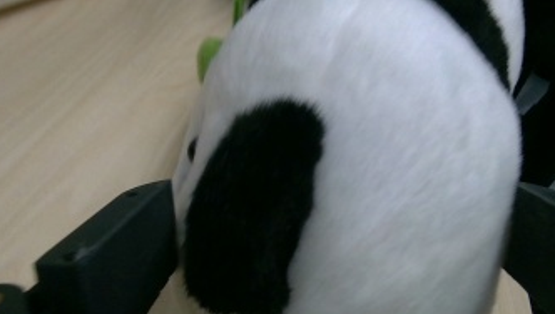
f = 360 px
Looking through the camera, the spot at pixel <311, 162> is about 7.4cm away.
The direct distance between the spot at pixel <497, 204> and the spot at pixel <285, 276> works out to 5.1cm.
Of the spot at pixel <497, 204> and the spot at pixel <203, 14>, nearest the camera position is the spot at pixel <497, 204>.
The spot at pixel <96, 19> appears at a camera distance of 28.6cm.
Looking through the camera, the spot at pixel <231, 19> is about 32.0cm away.
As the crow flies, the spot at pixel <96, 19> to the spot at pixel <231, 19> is 10.3cm.
